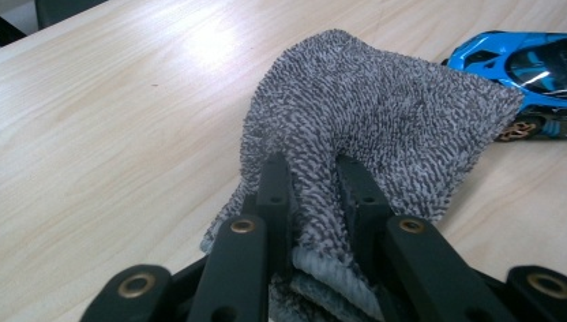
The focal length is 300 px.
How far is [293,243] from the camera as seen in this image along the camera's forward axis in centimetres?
7.9

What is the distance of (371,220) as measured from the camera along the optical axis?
72mm

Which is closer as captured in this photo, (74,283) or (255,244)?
(255,244)

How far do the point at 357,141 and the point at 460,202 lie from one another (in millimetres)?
85

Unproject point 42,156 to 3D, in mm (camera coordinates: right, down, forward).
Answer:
(-152, -3, 185)

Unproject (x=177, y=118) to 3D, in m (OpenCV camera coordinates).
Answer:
(-0.069, -0.028, 0.194)

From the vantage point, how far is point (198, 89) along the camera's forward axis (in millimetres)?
206

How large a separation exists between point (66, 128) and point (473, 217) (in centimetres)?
25.1

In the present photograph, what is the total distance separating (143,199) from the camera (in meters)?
0.166

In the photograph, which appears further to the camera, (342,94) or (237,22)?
(237,22)

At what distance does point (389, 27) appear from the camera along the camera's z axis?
0.226 metres

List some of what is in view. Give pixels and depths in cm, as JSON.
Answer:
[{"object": "cloth", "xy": [374, 113], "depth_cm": 11.3}, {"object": "toy car", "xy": [532, 62], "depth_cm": 16.6}]

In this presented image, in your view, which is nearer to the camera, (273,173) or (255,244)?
(255,244)

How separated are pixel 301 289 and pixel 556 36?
0.687 feet

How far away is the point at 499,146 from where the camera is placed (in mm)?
169

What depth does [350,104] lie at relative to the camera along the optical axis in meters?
0.110

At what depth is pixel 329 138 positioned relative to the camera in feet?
0.324

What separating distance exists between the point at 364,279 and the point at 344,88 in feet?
0.237
